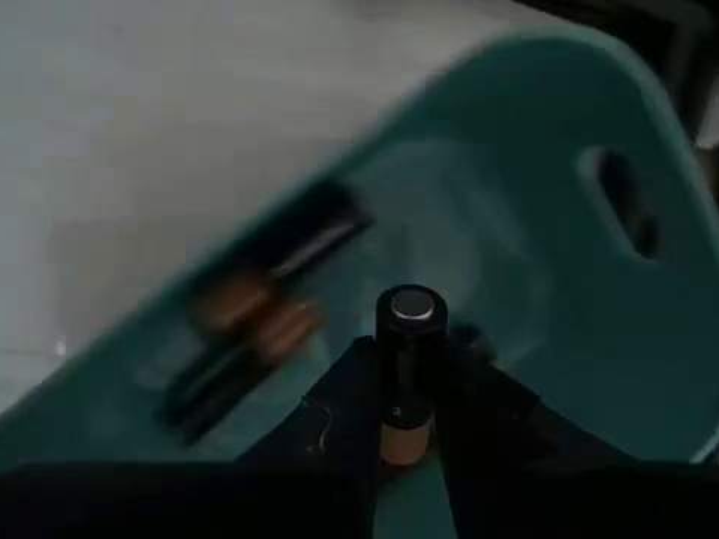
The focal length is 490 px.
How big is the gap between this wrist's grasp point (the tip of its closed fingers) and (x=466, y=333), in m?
0.061

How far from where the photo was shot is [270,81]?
13.7cm

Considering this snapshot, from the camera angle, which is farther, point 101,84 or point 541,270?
point 541,270

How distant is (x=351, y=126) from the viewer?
14.4 cm

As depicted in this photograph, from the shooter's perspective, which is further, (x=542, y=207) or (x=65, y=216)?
(x=542, y=207)

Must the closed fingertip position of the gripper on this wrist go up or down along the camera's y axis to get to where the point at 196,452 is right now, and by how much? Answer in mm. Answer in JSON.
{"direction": "down", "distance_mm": 38}

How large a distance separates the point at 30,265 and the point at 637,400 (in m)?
0.182

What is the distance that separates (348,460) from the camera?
0.056 m

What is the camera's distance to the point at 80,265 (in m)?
0.133

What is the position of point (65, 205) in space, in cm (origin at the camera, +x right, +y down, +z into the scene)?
(-7.9, -1.7, 12.9)

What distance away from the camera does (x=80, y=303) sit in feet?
0.441

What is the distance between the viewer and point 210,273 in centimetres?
13.7

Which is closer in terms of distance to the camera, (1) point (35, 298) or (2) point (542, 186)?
(1) point (35, 298)

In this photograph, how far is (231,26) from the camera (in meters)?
0.132

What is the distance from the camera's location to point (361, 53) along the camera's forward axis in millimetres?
141

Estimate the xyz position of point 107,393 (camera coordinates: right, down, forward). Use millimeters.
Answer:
(-73, 36, 139)

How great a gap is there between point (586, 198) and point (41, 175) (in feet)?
0.518

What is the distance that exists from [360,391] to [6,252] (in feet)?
0.362

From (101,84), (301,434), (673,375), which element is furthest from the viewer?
(673,375)

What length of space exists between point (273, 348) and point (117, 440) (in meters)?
0.061

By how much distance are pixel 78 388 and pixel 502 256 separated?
0.447 feet

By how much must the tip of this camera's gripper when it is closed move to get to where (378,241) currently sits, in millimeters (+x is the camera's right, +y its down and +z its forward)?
(-4, -28, 47)

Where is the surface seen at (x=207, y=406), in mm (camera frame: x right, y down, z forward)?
(-43, 39, 137)

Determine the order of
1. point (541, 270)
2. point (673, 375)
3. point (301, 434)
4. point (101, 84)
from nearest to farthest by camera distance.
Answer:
point (301, 434) < point (101, 84) < point (673, 375) < point (541, 270)

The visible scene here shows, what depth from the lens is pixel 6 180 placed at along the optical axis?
4.93 inches

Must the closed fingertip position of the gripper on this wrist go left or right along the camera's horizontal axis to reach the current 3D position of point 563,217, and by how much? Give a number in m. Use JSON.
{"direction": "right", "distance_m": 0.057}

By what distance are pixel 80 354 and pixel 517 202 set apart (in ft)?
0.459
